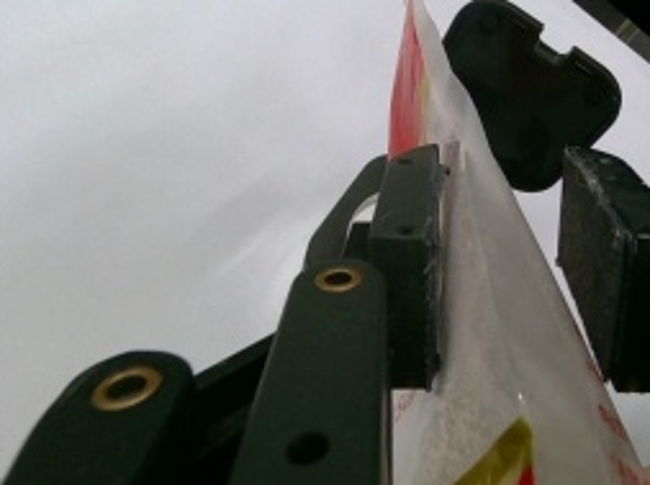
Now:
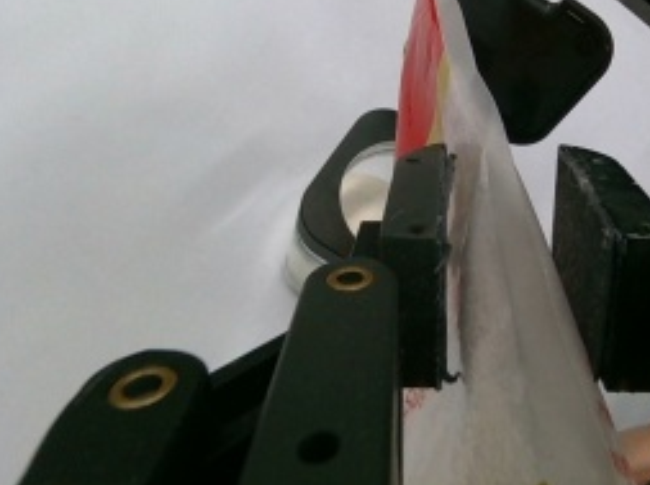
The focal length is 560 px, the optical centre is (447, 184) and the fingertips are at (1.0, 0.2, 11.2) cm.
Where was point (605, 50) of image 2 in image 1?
[613, 100]
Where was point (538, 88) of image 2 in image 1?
[546, 134]
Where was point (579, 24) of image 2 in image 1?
[587, 75]
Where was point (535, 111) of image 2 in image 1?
[543, 158]
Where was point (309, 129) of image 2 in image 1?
[318, 172]
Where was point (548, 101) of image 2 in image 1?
[556, 149]
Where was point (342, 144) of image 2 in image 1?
[350, 191]
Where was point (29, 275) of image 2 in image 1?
[34, 315]
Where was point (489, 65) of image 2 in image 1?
[492, 108]
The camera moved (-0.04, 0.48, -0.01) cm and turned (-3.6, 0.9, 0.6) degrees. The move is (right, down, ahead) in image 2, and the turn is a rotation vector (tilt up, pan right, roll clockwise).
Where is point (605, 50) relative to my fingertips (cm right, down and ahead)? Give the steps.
Same point in image 1: (613, 100)
Lens distortion: small, but there's too little parallax to triangulate reliably
Depth by eye: about 20.7 cm
Right of the camera = (x - centre x) * depth / focal length = (605 - 447) * 20.7 / 560 = 5.8 cm
Down from the camera = (y - centre y) * depth / focal length = (50 - 184) * 20.7 / 560 = -5.0 cm
From the fingertips = (right, down, depth) - fingertips = (5.8, -5.0, 20.7) - (1.0, 0.2, 11.2) = (4.8, -5.2, 9.5) cm
Would closing now pinch that exact spot? no
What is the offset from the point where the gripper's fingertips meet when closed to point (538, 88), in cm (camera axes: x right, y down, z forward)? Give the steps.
Same point in image 1: (546, 134)
Lens distortion: small
With the camera's turn undone = (546, 134) rotated by (3.6, -0.9, -0.6) degrees = (537, 97)
Parallax in y = 97 - 88 = 9 px, too small to triangulate
Depth by eye: about 22.6 cm
Right of the camera = (x - centre x) * depth / focal length = (538 - 447) * 22.6 / 560 = 3.7 cm
Down from the camera = (y - centre y) * depth / focal length = (88 - 184) * 22.6 / 560 = -3.9 cm
From the fingertips = (right, down, depth) - fingertips = (3.7, -3.9, 22.6) - (1.0, 0.2, 11.2) = (2.7, -4.1, 11.4) cm
Would closing now pinch that exact spot? no
